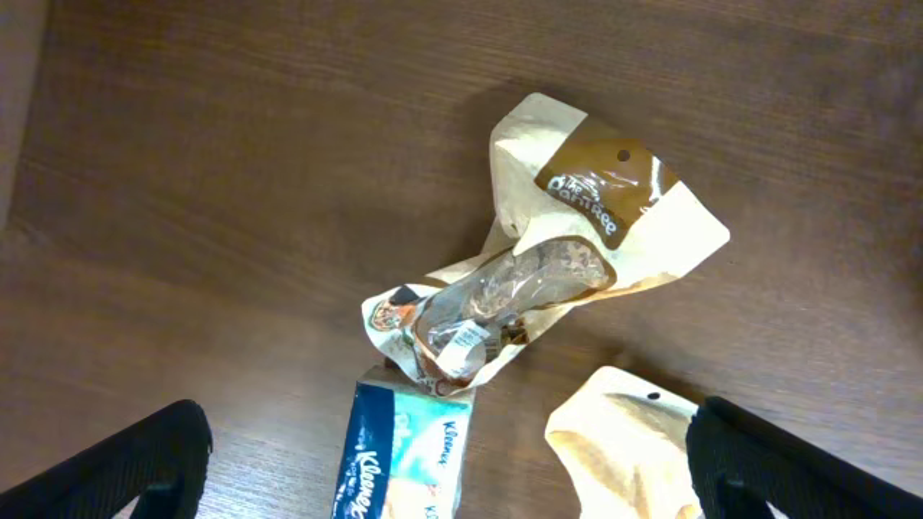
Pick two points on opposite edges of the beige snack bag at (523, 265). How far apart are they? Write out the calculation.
Physical span ≈ 20.2 cm
Edge pixels: (409, 375), (646, 150)
Span in the image = √((646 - 409)² + (375 - 150)²) = 327 px
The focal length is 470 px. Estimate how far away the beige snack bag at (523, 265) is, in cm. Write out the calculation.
Depth = focal length · physical span / span in the image = 470 · 20.2 / 327 = 29.0 cm
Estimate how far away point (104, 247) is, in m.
0.368
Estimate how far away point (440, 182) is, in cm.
34.0
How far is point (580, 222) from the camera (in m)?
0.281
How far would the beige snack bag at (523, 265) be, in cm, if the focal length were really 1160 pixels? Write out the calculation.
Depth = focal length · physical span / span in the image = 1160 · 20.2 / 327 = 71.7 cm
